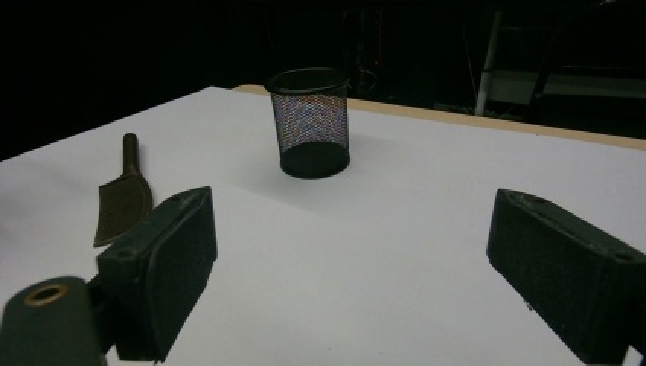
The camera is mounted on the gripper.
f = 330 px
pixel of the cup:
(311, 124)
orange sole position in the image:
Not in the image.
estimated 3D distance, pixel (608, 118) to pixel (527, 148):
772 millimetres.
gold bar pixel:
Gold bar not visible.
depth of pixel (497, 182):
332 millimetres.
